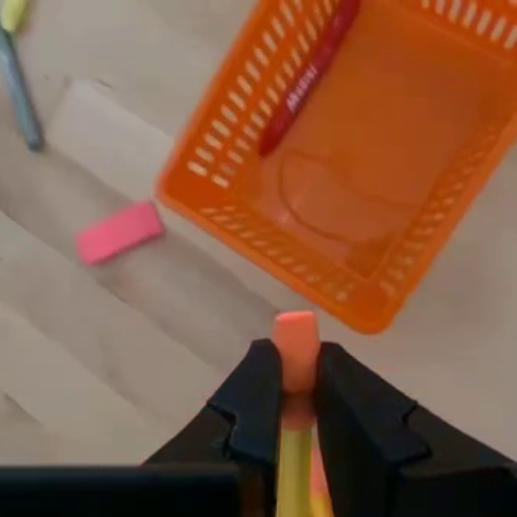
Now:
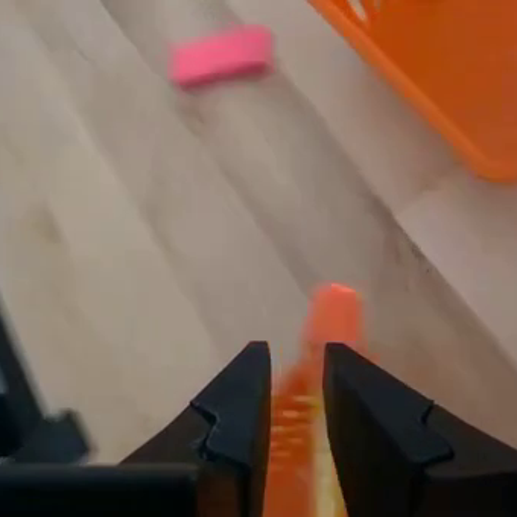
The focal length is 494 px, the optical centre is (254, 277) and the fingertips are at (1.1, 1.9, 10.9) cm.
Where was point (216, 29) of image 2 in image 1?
[109, 210]
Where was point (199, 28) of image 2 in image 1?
[93, 211]
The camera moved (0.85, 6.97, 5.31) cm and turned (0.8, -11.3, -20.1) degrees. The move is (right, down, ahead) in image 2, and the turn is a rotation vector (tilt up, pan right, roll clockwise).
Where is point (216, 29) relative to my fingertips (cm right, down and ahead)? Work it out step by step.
Same point in image 1: (109, 210)
Lens distortion: small
With the camera's turn undone = (109, 210) rotated by (-0.8, 11.3, 20.1) degrees = (238, 191)
Parallax in y = 191 - 29 = 162 px
Pixels from centre = 191 - 277 = -86 px
Depth = (focal length * move down - pixels from centre * move ahead) / parallax = (494 * 6.97 - (-86) * 5.31) / 162 = (3443.18 - (-456.66)) / 162 = 3899.84 / 162 = 24.1 cm
Right of the camera = (x - centre x) * depth / focal length = (216 - 254) * 24.1 / 494 = -1.9 cm
Down from the camera = (y - centre y) * depth / focal length = (29 - 277) * 24.1 / 494 = -12.1 cm
From the fingertips = (right, down, depth) - fingertips = (-1.9, -12.1, 24.1) - (1.1, 1.9, 10.9) = (-3.0, -14.0, 13.2) cm
If I closed now, would that point be between the fingertips? no
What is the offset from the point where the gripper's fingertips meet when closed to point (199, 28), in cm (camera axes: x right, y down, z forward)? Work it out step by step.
Same point in image 1: (93, 211)
Lens distortion: small
With the camera's turn undone = (93, 211) rotated by (-0.8, 11.3, 20.1) degrees = (223, 188)
Parallax in y = 188 - 28 = 160 px
Pixels from centre = 188 - 277 = -89 px
Depth = (focal length * move down - pixels from centre * move ahead) / parallax = (494 * 6.97 - (-89) * 5.31) / 160 = (3443.18 - (-472.59)) / 160 = 3915.77 / 160 = 24.5 cm
Right of the camera = (x - centre x) * depth / focal length = (199 - 254) * 24.5 / 494 = -2.7 cm
Down from the camera = (y - centre y) * depth / focal length = (28 - 277) * 24.5 / 494 = -12.3 cm
From the fingertips = (right, down, depth) - fingertips = (-2.7, -12.3, 24.5) - (1.1, 1.9, 10.9) = (-3.8, -14.2, 13.6) cm
If I closed now, would that point be between the fingertips? no
